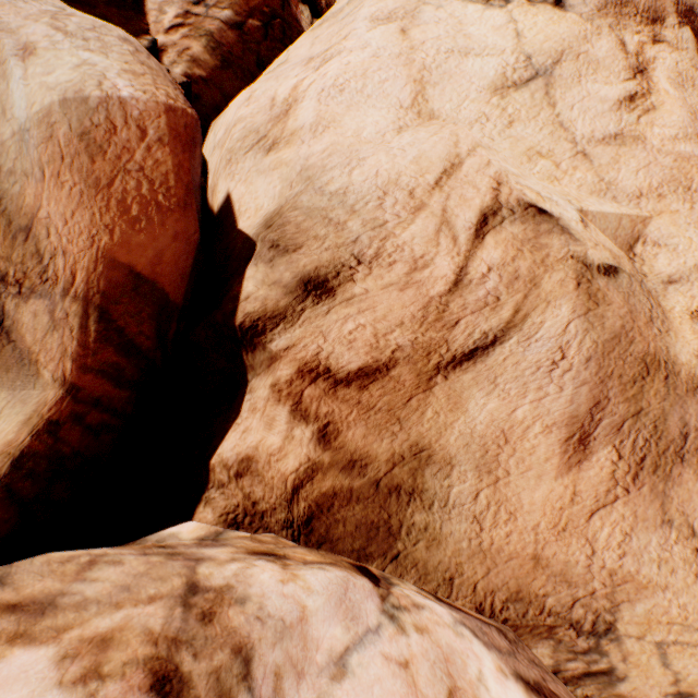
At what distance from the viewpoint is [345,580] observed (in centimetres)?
256

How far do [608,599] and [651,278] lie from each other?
11.4 ft

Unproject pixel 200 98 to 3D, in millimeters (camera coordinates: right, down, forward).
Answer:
(-2836, -4768, 6648)

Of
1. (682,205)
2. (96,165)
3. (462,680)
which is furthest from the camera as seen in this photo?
(682,205)

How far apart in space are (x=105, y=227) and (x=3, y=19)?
2.20 metres

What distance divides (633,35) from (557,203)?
406cm

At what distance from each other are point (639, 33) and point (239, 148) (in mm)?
6343

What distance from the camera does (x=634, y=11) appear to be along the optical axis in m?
5.43

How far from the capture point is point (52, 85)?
292 cm

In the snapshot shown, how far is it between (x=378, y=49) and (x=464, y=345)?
461cm

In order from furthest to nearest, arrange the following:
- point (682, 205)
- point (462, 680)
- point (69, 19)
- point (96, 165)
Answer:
point (682, 205) > point (69, 19) > point (96, 165) > point (462, 680)

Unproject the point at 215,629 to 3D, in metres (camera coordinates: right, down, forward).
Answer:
(-0.74, 1.56, 1.93)

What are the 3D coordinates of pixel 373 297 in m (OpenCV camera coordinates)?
(0.25, -0.52, 3.52)

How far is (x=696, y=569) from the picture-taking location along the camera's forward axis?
3113 millimetres

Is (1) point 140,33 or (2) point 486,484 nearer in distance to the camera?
(2) point 486,484

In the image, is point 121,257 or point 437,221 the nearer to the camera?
point 121,257

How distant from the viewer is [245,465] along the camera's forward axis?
3619 mm

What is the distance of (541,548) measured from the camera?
10.2 ft

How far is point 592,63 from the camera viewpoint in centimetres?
495

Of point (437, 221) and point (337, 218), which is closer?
point (437, 221)

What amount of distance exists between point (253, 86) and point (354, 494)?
19.0 ft

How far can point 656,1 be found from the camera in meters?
5.59

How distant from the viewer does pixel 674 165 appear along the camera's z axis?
4.55 meters
